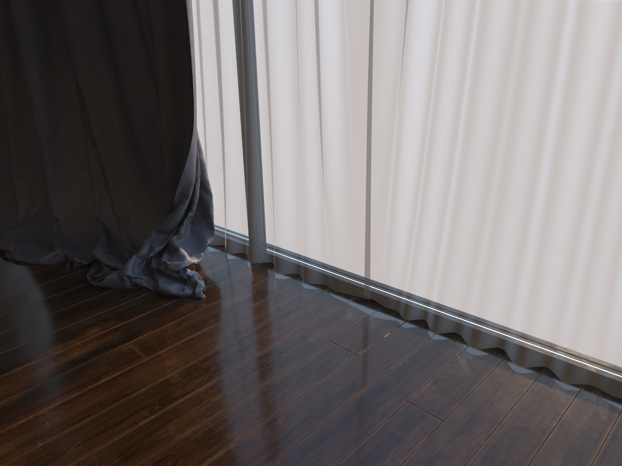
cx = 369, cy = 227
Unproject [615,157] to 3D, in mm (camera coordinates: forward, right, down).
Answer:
(1436, 661, -189)

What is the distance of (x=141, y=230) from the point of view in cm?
253

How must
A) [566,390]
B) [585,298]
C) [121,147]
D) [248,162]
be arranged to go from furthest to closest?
1. [121,147]
2. [248,162]
3. [566,390]
4. [585,298]

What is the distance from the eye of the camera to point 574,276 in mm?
1639

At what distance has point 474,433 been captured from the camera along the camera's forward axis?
154 cm

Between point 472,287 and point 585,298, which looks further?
point 472,287

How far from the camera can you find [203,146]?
2.43 metres

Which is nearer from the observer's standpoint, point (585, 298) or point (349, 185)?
point (585, 298)

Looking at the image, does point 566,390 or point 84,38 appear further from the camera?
point 84,38

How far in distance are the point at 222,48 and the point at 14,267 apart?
1352mm

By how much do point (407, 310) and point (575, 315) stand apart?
62 centimetres

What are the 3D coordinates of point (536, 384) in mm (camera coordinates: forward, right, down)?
(1738, 540, 512)

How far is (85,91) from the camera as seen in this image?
2.39m

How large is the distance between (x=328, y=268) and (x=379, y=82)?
0.81 metres

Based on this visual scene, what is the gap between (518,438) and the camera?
1.52 m

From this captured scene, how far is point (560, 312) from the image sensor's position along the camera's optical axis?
1714 millimetres

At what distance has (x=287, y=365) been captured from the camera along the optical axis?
70.6 inches

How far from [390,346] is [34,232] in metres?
1.87

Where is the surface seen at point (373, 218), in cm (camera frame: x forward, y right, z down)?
(199, 1, -4)

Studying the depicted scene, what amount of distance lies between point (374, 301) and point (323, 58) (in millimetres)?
966

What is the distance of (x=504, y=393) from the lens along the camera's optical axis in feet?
5.56

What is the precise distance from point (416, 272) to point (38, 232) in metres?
1.90

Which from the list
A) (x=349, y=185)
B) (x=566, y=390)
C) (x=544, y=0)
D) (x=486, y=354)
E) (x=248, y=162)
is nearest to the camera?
(x=544, y=0)
